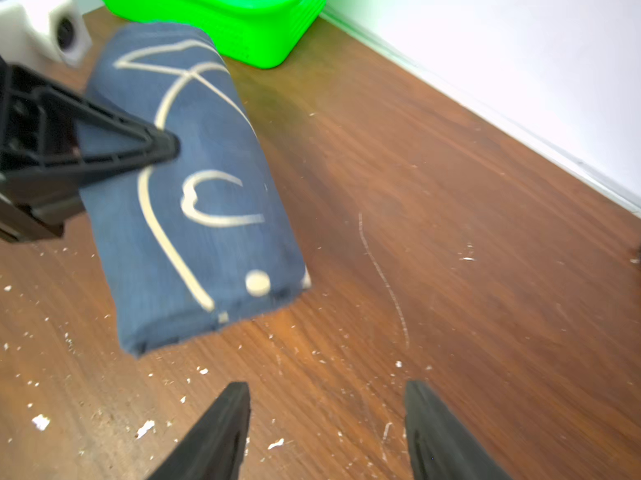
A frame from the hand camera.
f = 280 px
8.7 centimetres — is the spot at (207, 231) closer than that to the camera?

no

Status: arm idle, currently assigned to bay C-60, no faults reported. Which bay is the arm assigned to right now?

Bay C-60

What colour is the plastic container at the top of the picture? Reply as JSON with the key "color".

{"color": "green"}

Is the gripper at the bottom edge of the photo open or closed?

The gripper is open, with a gap between its two fingers.

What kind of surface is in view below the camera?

A worn, brown wooden surface

